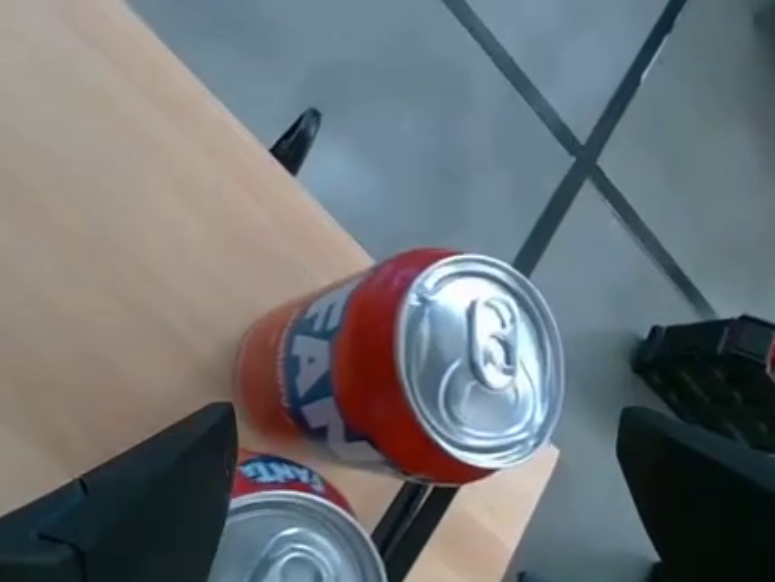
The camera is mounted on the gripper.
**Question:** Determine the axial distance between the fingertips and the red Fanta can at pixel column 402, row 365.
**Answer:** ~1.1 in

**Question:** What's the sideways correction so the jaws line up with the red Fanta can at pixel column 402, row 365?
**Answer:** left by 0.3 in

